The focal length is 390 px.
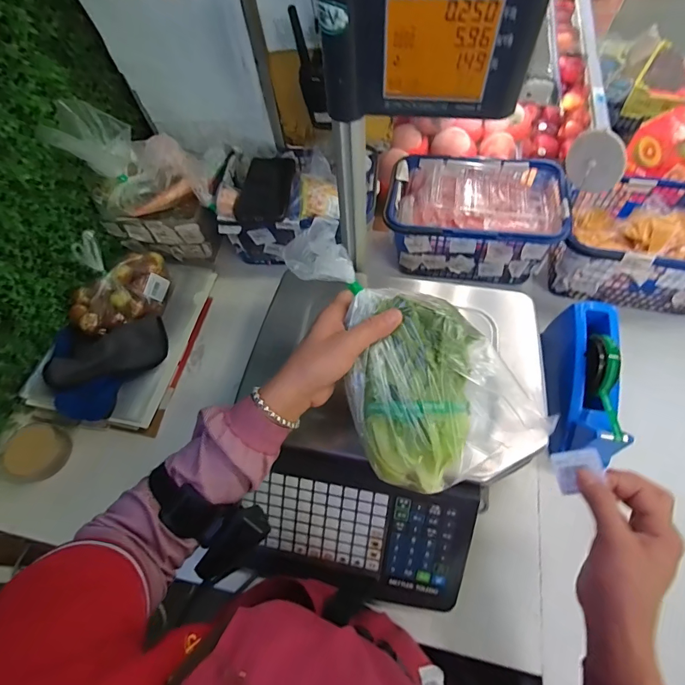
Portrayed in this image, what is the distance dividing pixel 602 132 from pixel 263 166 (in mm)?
536

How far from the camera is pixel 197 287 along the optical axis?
28.14 inches

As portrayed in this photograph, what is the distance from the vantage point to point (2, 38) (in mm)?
496

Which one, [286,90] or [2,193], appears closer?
[2,193]

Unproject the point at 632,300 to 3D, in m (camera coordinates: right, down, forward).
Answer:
(0.478, -0.069, 0.645)

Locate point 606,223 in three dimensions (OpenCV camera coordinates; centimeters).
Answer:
(45.8, -20.6, 67.8)

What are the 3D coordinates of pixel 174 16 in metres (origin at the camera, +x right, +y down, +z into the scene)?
(-0.239, -0.464, 0.556)

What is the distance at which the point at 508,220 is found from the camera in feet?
2.045

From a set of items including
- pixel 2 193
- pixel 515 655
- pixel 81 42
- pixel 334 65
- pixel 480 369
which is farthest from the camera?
pixel 81 42

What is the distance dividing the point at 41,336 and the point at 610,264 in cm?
88.5

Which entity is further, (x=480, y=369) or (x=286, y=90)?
(x=286, y=90)

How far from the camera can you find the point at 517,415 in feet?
1.219

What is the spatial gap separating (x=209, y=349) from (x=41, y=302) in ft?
0.849

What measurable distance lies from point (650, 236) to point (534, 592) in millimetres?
572

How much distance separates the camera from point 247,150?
699 millimetres

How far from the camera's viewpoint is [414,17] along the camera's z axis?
29.7cm

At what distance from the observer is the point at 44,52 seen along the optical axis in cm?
54.4

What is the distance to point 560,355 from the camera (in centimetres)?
57.8

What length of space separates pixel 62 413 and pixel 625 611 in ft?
2.306

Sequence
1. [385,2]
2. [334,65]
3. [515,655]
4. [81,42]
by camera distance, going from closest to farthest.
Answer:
[385,2], [334,65], [515,655], [81,42]

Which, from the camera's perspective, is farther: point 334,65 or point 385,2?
point 334,65

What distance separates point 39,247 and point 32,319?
0.112 metres

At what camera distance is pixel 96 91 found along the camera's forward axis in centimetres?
65.4
